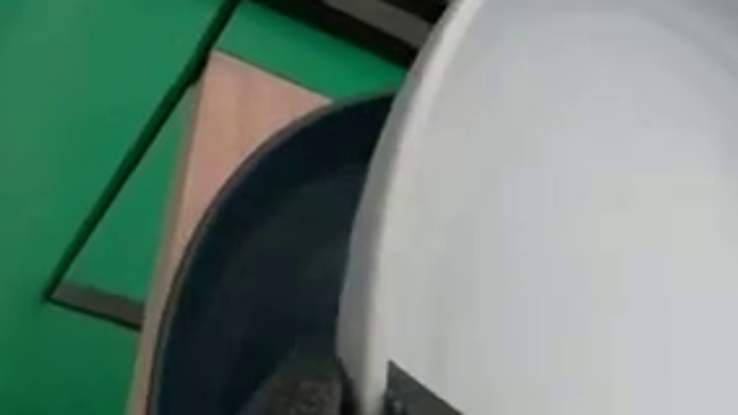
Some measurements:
Let me know the depth of point (x=43, y=35). (Unit: millimetres) Return JSON.
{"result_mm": 369}

Which one is more distant from the lens: point (x=470, y=155) or point (x=134, y=301)? Return JSON.
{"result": "point (x=134, y=301)"}

What is the depth value of point (x=32, y=97)? (Unit: millimetres) Return JSON.
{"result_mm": 349}

Find the depth of point (x=473, y=194). (Unit: millimetres) Return JSON.
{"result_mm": 142}

Estimate depth: point (x=661, y=210). (Unit: millimetres) Return JSON.
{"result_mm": 175}

Say the depth of point (x=136, y=277). (Unit: millimetres) Return JSON.
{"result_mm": 334}

distance point (x=134, y=301) and point (x=661, y=210)
(Unit: millimetres) Return JSON.
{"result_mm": 216}

